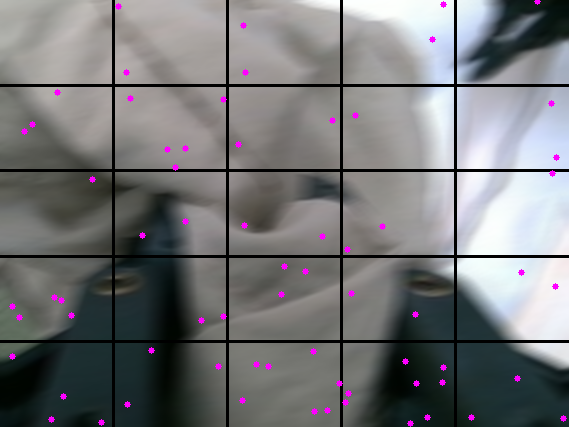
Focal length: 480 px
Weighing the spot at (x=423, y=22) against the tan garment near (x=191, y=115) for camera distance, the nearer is the tan garment near (x=191, y=115).
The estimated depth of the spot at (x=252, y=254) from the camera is 8.0 cm.
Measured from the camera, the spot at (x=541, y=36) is 41.5 cm away.
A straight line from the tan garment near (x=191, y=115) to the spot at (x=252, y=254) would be 3.1 cm long.
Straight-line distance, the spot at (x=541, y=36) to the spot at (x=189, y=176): 41.8 cm.
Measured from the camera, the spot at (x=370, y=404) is 7.3 cm away.
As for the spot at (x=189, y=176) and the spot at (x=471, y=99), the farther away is the spot at (x=471, y=99).
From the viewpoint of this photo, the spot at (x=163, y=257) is 8.2 cm away.
